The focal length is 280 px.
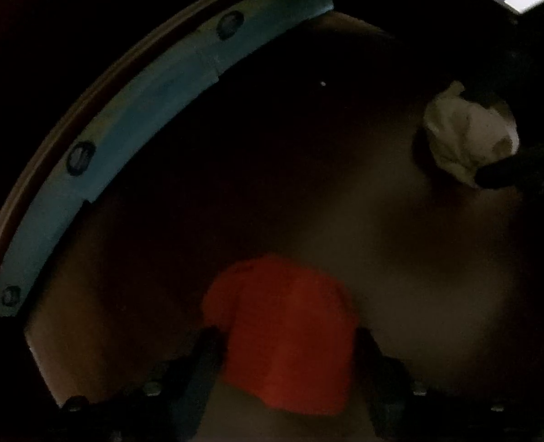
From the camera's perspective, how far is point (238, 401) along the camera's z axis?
0.376 feet

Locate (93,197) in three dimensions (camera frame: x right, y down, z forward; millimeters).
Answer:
(-124, -21, 165)

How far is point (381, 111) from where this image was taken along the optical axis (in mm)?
152

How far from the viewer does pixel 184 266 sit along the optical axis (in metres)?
0.142

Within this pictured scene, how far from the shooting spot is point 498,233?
0.384 ft

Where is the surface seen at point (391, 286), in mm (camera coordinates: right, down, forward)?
(57, 30, 121)

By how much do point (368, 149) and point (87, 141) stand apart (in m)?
0.159

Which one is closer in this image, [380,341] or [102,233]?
[380,341]

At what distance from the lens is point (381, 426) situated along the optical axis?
66mm

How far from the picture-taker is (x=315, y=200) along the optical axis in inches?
5.55

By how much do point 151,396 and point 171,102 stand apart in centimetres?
16.8

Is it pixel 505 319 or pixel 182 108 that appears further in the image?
pixel 182 108

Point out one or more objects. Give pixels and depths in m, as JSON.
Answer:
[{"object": "white underwear", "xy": [462, 134], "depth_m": 0.108}, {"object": "grey-blue rail", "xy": [147, 103], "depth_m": 0.151}, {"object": "brown drawer floor", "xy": [408, 244], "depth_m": 0.126}]

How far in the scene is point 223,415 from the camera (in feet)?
0.371

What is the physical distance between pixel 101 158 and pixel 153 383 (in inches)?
5.60

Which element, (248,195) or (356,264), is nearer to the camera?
(356,264)

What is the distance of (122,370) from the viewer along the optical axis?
13.0 cm

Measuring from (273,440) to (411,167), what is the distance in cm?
16.0
